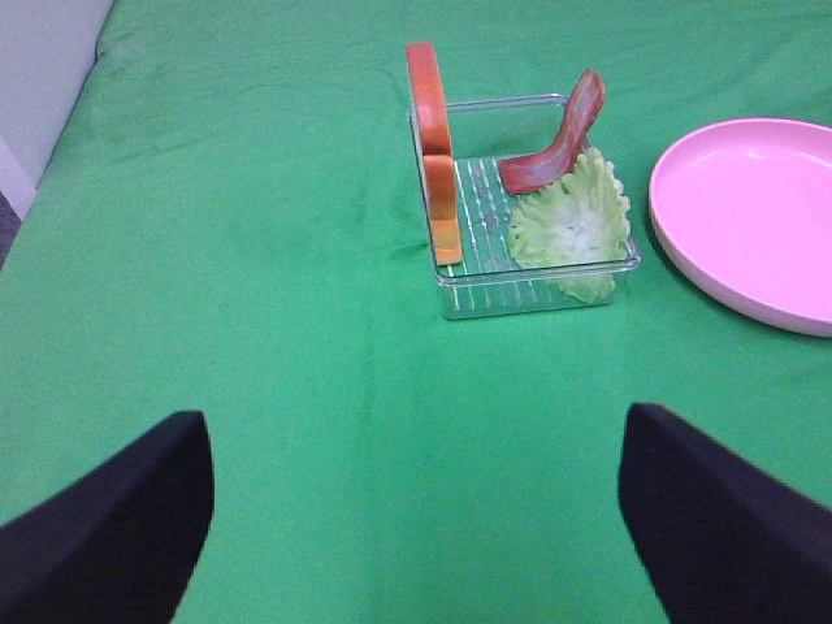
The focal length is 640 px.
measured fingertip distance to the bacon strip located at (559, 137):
44.7 centimeters
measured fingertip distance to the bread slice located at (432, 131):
30.1 centimeters
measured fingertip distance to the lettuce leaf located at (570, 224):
39.3 centimeters
